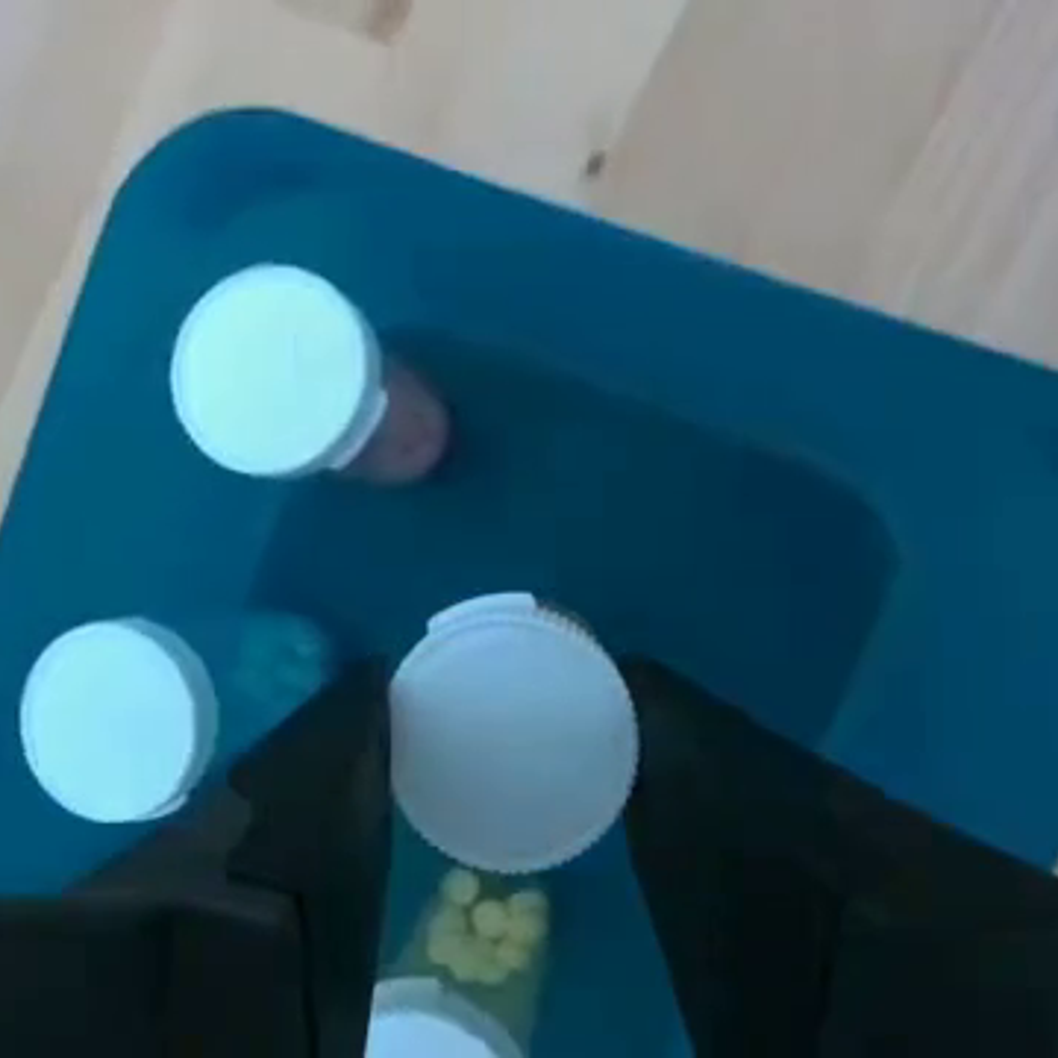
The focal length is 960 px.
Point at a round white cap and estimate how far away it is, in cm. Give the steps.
Pixel: (280, 401)
Edge pixels: (171, 370), (380, 370)
Size in pixels = 380 - 171 = 209 px
Actual size ~ 2.7 cm
Distance = focal length * actual size / size in pixels = 960 * 2.7 / 209 = 12.4 cm
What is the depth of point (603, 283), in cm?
10.9
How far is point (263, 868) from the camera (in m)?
0.061
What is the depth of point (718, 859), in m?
0.077
